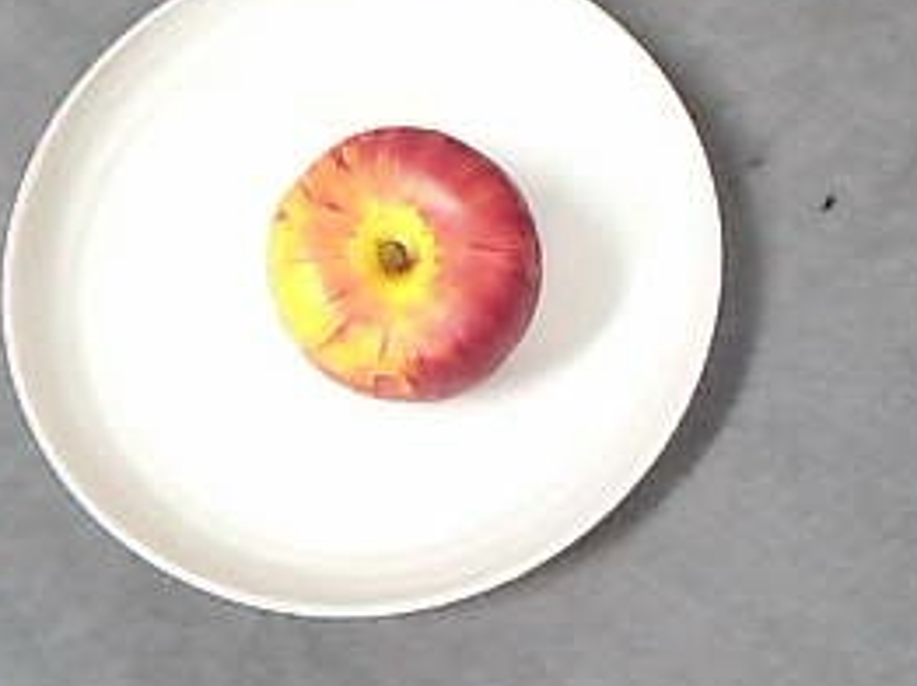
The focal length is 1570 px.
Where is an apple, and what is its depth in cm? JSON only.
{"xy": [407, 264], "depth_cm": 39.9}
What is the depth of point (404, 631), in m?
0.431
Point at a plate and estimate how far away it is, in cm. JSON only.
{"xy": [183, 439], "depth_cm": 44.1}
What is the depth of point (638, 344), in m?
0.434
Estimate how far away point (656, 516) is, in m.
0.434
